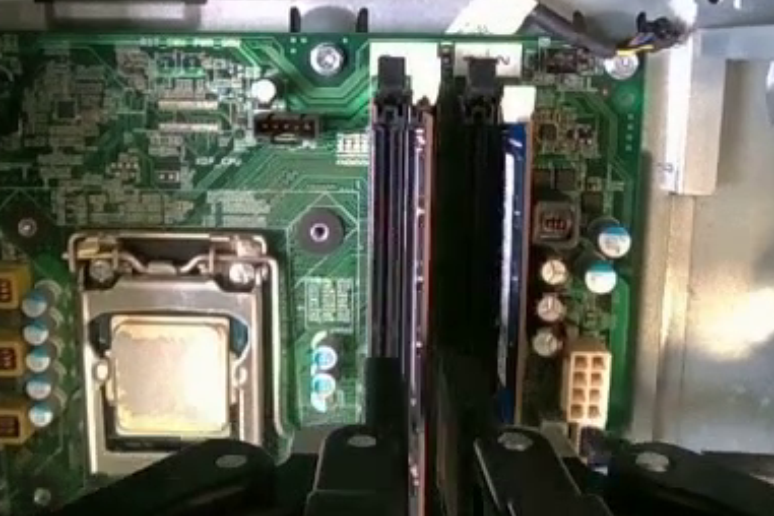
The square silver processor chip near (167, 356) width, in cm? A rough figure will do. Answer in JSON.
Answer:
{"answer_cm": 3}
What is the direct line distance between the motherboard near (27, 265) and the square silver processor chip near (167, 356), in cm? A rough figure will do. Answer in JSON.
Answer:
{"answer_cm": 4}
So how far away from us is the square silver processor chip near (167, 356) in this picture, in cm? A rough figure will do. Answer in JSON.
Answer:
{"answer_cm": 20}
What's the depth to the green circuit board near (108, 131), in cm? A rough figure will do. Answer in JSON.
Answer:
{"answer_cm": 20}
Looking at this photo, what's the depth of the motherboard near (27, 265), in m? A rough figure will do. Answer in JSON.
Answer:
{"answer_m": 0.21}
